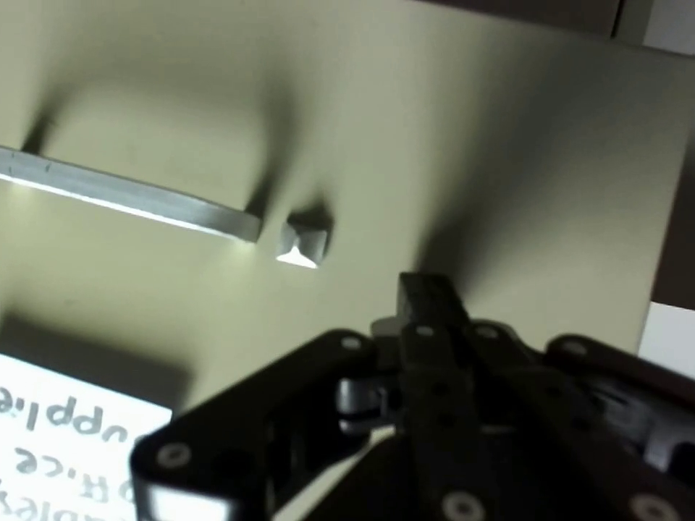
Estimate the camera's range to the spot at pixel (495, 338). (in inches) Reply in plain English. Along the camera's viewing axis, the spot at pixel (495, 338) is 5.0 inches out.
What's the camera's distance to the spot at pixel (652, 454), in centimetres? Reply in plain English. Relative to the camera, the spot at pixel (652, 454) sits at a depth of 10.8 centimetres.
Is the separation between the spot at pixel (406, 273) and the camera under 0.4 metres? yes
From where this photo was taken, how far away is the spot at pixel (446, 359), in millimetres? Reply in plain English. The camera sees the spot at pixel (446, 359) at a depth of 111 millimetres.
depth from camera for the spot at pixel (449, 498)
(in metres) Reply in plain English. The camera is separated from the spot at pixel (449, 498) by 0.070 metres.
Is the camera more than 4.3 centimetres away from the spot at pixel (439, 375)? yes
